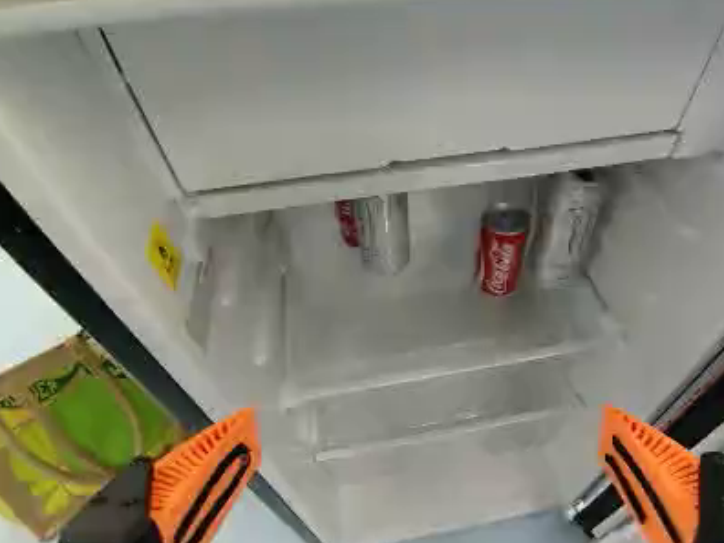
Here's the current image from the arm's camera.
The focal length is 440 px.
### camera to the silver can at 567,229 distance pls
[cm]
47.5

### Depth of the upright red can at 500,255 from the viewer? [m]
0.496

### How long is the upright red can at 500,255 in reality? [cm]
10.7

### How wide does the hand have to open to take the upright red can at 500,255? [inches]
2.1

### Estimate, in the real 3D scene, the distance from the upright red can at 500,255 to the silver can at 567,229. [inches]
3.0

